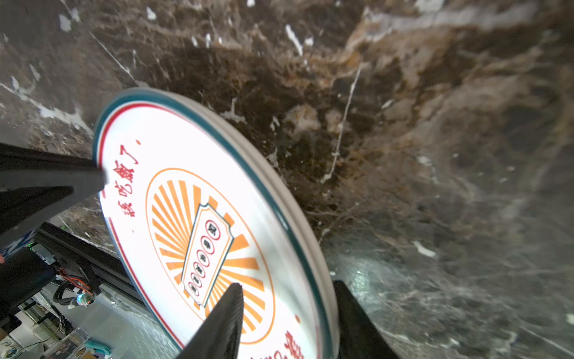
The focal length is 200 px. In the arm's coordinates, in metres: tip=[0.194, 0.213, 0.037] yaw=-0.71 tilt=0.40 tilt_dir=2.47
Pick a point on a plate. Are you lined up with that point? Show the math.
Plate: pixel (208, 225)
Where the gripper would land: (284, 292)
Gap right in the image ≈ -0.050 m
Gap up in the image ≈ 0.014 m
Image right, in the arm's axes = (cos(yaw), sin(yaw)) = (cos(-0.71), sin(-0.71)) = (0.758, -0.652)
Image up, in the arm's axes = (-sin(yaw), cos(yaw)) = (0.652, 0.758)
Move = gap right × image right + gap up × image up = -0.050 × (0.758, -0.652) + 0.014 × (0.652, 0.758) = (-0.029, 0.043) m
Goal = tip + move = (0.194, 0.213) + (-0.029, 0.043) = (0.165, 0.256) m
Length of the move = √((-0.029)² + 0.043²) = 0.052 m
Lined up (within 0.02 m)? 0.052 ≥ 0.02, so no
